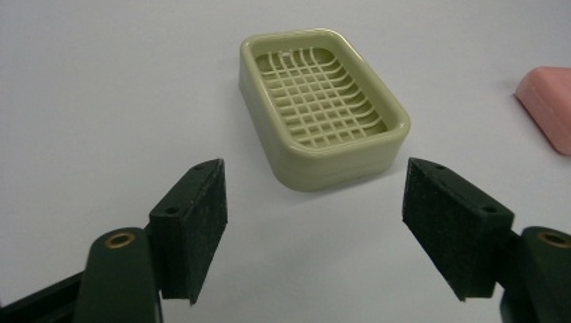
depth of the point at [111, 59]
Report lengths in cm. 24.2cm
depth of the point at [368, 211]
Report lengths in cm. 17.6cm
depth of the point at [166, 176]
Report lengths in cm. 18.0cm
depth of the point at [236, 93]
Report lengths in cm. 22.9cm
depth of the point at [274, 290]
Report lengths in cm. 14.6cm
